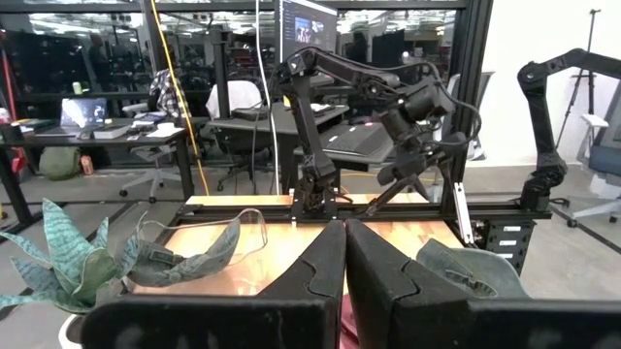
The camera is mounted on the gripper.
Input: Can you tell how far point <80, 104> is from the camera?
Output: 204.1 cm
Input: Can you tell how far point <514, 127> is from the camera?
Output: 325.2 cm
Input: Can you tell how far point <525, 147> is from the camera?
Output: 332.9 cm
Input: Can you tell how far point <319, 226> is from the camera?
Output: 83.4 cm
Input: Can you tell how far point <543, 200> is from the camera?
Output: 83.6 cm
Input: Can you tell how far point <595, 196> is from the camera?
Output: 280.9 cm
